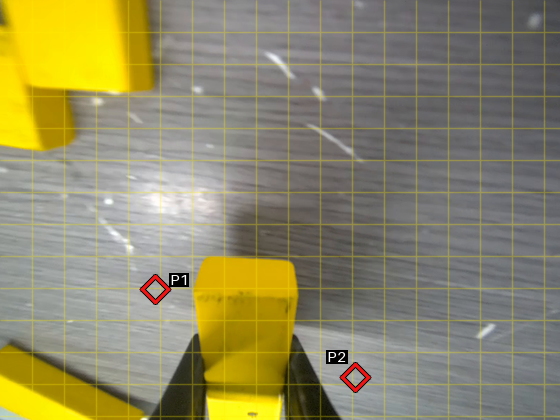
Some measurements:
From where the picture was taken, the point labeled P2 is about 116 mm away.
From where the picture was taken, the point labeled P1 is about 100 mm away.
